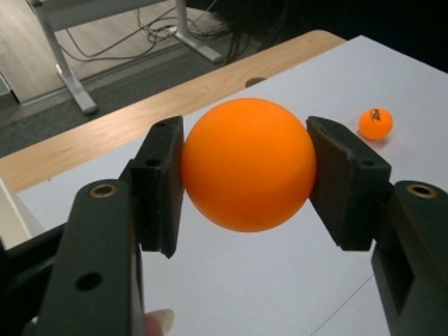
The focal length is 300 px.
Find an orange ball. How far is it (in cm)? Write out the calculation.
Pixel: (248, 156)
Opposite edges: (182, 165), (315, 165)
Apparent size = 315 - 182 = 133 px
Physical size ≈ 4.4 cm
Distance = focal length × physical size / apparent size = 300 × 4.4 / 133 = 9.9 cm
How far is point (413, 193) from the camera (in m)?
0.075
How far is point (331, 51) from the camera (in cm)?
56.0
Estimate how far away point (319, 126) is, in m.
0.105
